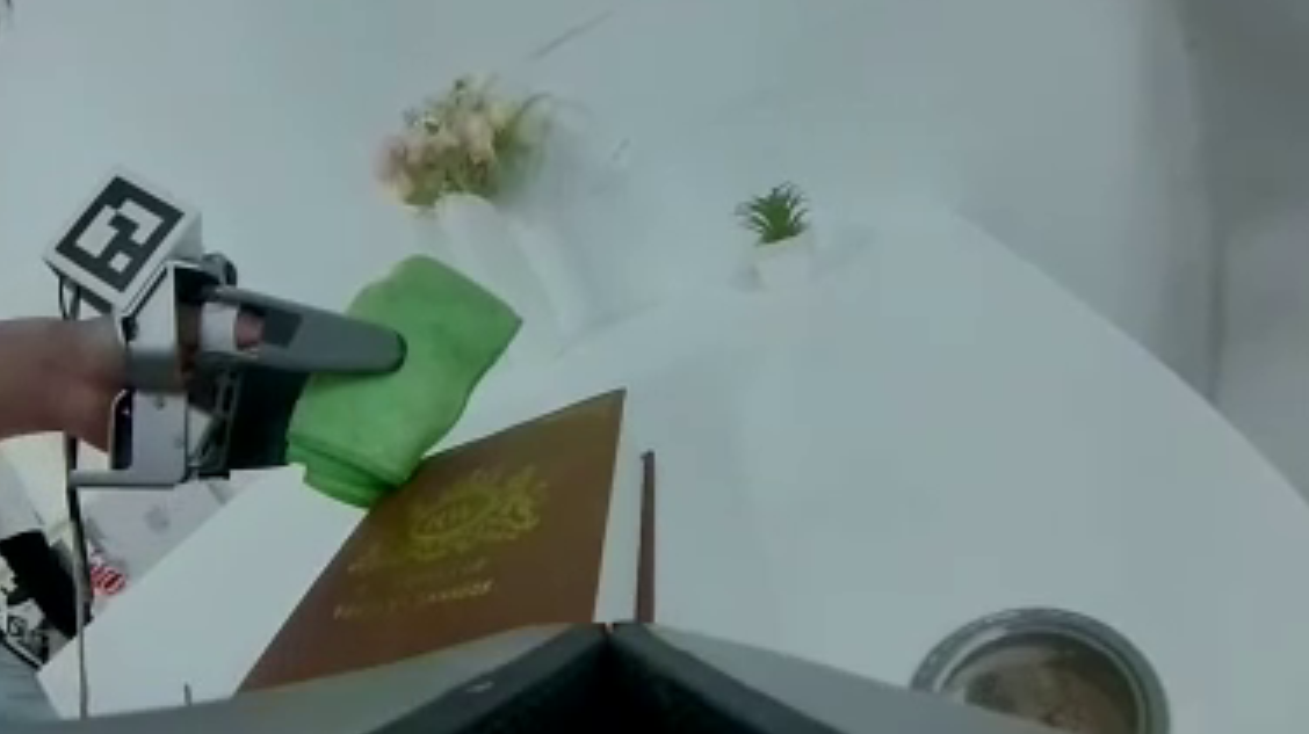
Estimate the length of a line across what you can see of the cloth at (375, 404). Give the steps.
Physical span ≈ 14.7 cm
Opposite edges: (317, 490), (462, 277)
Span in pixels = √((462 - 317)² + (490 - 277)²) = 258 px
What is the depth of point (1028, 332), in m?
0.247
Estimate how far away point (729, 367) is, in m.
0.372
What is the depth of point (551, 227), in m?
0.602
